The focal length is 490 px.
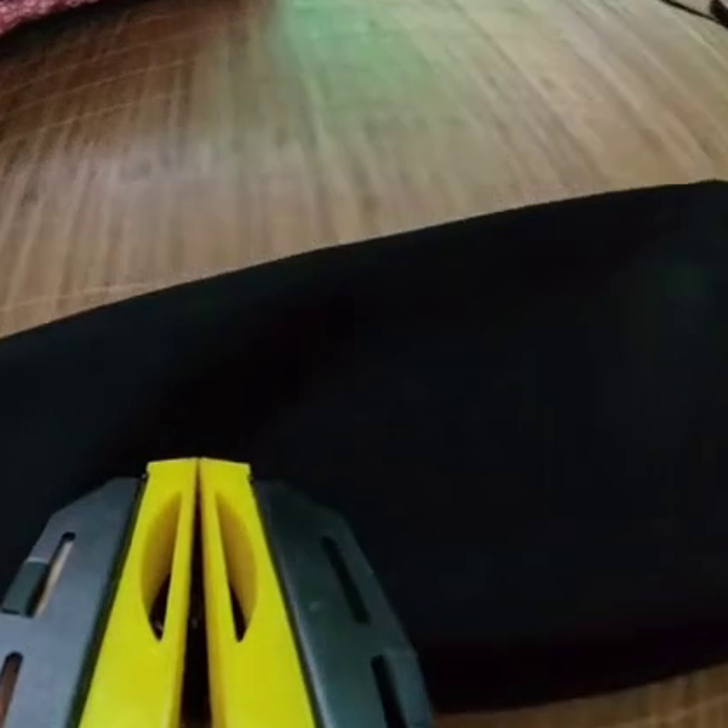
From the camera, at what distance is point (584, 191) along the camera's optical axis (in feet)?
0.851

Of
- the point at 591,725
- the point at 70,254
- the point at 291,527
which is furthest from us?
the point at 70,254

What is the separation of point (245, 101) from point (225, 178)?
81 mm

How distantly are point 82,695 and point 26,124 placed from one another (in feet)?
1.339

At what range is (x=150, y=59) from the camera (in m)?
0.340

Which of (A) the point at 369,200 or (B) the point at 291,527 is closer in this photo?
(B) the point at 291,527

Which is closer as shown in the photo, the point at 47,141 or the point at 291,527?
the point at 291,527

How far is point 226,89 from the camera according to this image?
306 mm

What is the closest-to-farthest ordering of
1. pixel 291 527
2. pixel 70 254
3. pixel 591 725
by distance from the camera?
pixel 291 527
pixel 591 725
pixel 70 254

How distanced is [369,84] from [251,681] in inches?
13.23

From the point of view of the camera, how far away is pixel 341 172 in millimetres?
256

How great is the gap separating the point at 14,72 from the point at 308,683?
0.557 meters

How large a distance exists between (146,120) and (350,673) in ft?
1.097

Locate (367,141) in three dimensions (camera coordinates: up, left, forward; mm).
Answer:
(124, -8, 272)

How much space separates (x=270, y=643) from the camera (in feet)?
0.228

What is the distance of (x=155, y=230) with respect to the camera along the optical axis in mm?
232

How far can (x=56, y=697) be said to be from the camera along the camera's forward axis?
1.89 inches

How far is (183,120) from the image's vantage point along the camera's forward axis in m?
0.286

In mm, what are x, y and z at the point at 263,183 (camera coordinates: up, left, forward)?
(96, 47, 251)

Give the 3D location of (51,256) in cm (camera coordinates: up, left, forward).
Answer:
(6.5, 15.8, 22.3)

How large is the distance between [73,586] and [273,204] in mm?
211

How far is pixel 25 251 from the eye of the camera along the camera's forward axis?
0.226 metres
